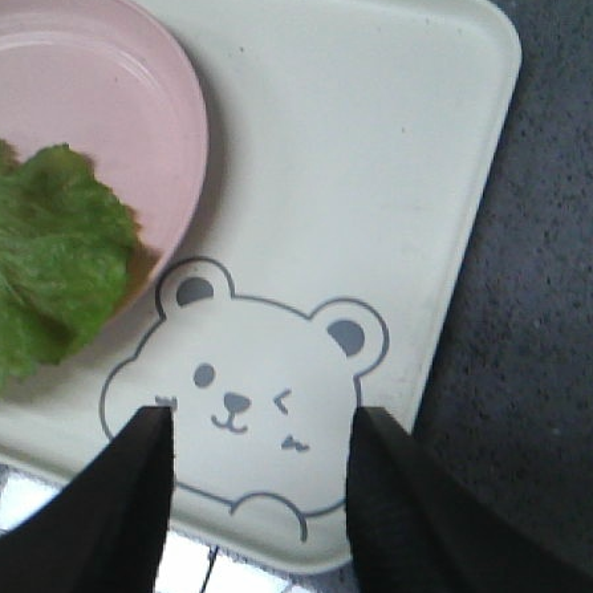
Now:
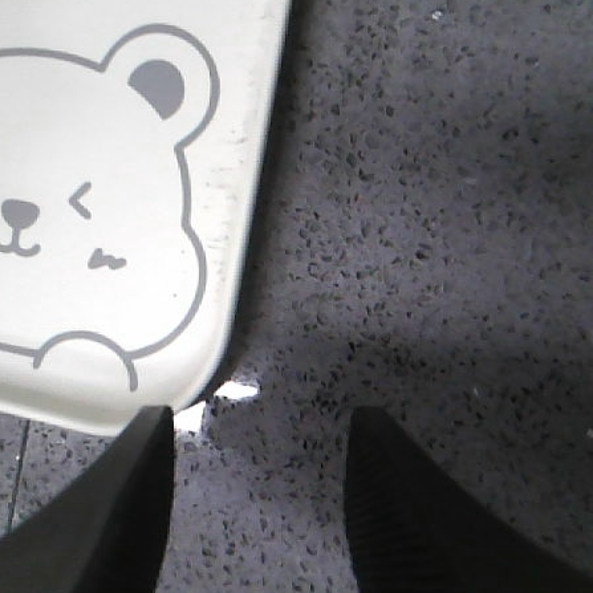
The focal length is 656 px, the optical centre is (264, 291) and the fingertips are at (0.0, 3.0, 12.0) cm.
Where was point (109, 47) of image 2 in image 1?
[316, 306]
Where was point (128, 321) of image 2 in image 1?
[305, 490]
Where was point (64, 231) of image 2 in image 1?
[267, 420]
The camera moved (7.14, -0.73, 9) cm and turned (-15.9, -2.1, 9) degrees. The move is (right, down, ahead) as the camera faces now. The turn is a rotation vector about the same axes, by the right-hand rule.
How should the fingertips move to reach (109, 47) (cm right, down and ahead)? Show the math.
In image 1: (316, 306)
Lens distortion: small
Without the rotation = (316, 306) rotated by (15.9, 2.1, -9) degrees = (330, 110)
Parallax in x = 330 − 109 = 221 px
Pixels from centre = 330 − 264 = 66 px
Depth = (focal length × move right − pixels from centre × move ahead) ÷ parallax = (656 × 7.14 − 66 × 9) ÷ 221 = (4683.84 − 594) ÷ 221 = 4089.84 ÷ 221 = 18.5 cm
Right of the camera = (x − centre x) × depth ÷ focal length = (109 − 264) × 18.5 ÷ 656 = -4.4 cm
Down from the camera = (y − centre y) × depth ÷ focal length = (47 − 291) × 18.5 ÷ 656 = -6.9 cm
Offset = (right, down, depth) − fingertips = (-4.4, -6.9, 18.5) − (0.0, 3.0, 12.0) = (-4.4, -9.9, 6.5) cm
Between the fingers? no
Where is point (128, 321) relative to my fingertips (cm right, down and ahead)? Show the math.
In image 1: (305, 490)
Lens distortion: small
Without the rotation = (305, 490) rotated by (15.9, 2.1, -9) degrees = (343, 293)
Parallax in x = 343 − 128 = 215 px
Pixels from centre = 343 − 264 = 79 px
Depth = (focal length × move right − pixels from centre × move ahead) ÷ parallax = (656 × 7.14 − 79 × 9) ÷ 215 = (4683.84 − 711) ÷ 215 = 3972.84 ÷ 215 = 18.5 cm
Right of the camera = (x − centre x) × depth ÷ focal length = (128 − 264) × 18.5 ÷ 656 = -3.8 cm
Down from the camera = (y − centre y) × depth ÷ focal length = (321 − 291) × 18.5 ÷ 656 = 0.8 cm
Offset = (right, down, depth) − fingertips = (-3.8, 0.8, 18.5) − (0.0, 3.0, 12.0) = (-3.8, -2.2, 6.5) cm
Between the fingers? no
